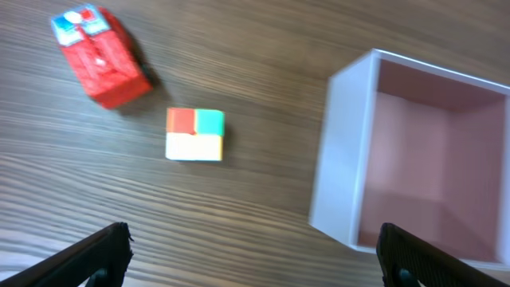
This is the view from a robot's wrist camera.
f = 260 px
whats the distance to the cube near <195, 130> from the gripper fingers 170mm
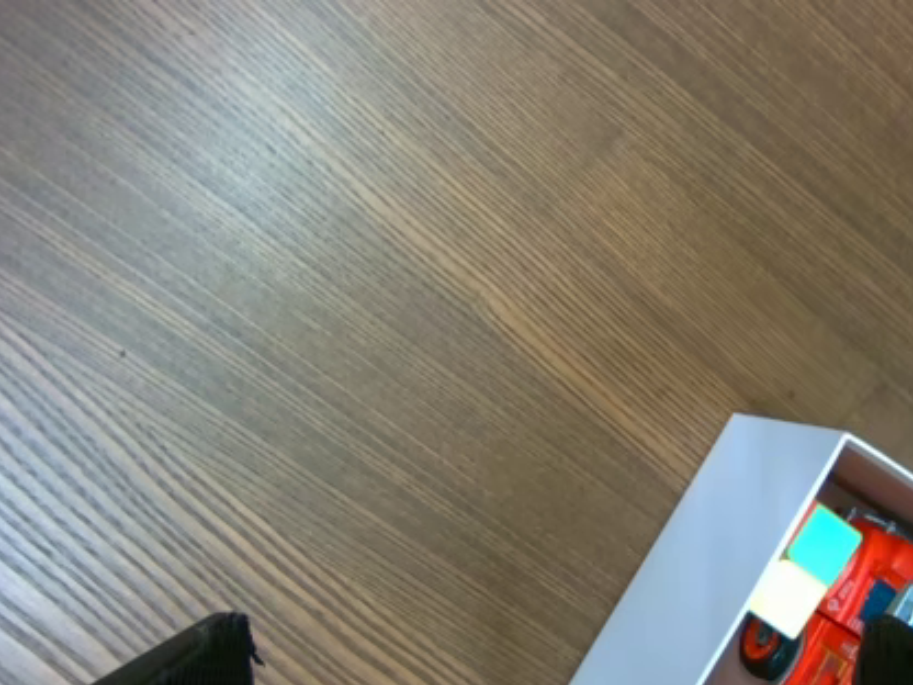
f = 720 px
whats the distance to the toy truck near <896, 582> from the gripper fingers 249mm
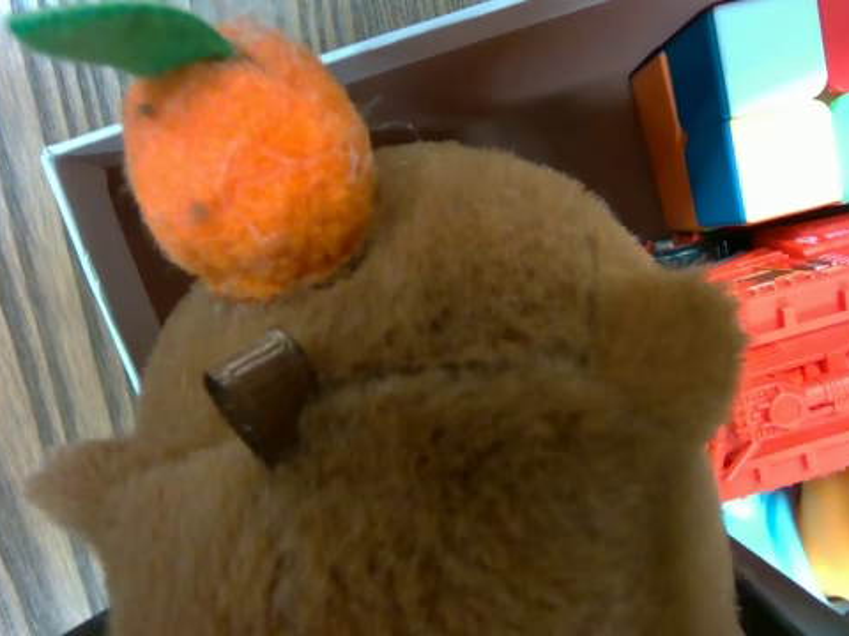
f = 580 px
whats the distance to the cube near <745, 53> from the gripper fingers 111mm
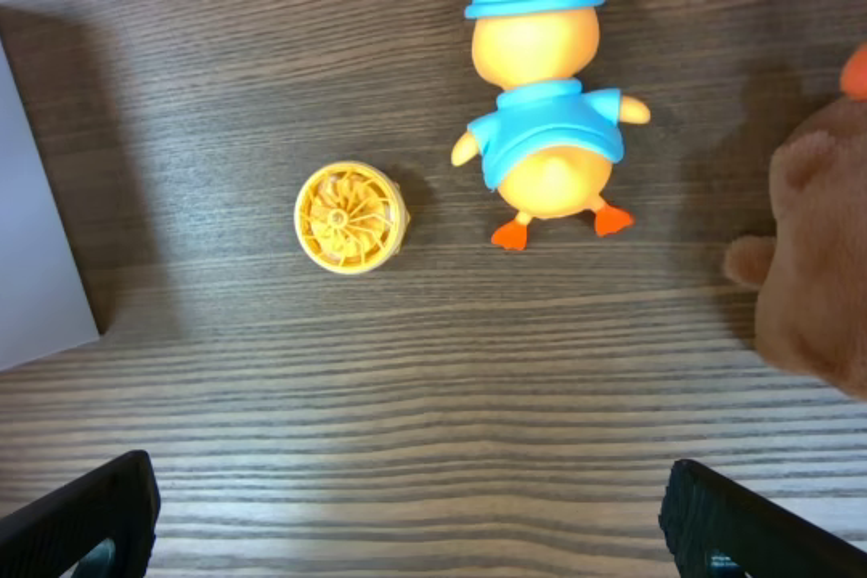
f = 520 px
whats the distance to the yellow toy wheel near <350, 207> from the gripper fingers 162mm
